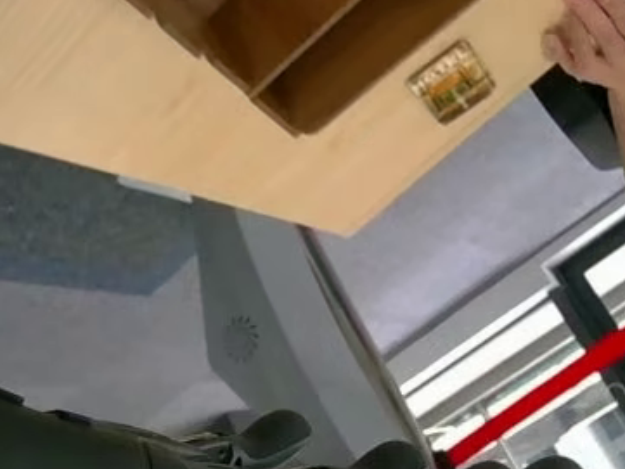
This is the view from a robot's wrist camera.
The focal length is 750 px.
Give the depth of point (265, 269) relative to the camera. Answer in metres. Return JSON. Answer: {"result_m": 1.489}
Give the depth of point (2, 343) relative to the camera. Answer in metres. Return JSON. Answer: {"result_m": 2.111}
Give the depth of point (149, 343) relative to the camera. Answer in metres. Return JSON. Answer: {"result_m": 2.450}
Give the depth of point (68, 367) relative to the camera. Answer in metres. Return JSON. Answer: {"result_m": 2.383}
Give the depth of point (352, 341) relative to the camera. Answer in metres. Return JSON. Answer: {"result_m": 1.596}
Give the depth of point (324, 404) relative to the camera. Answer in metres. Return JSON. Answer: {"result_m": 1.325}
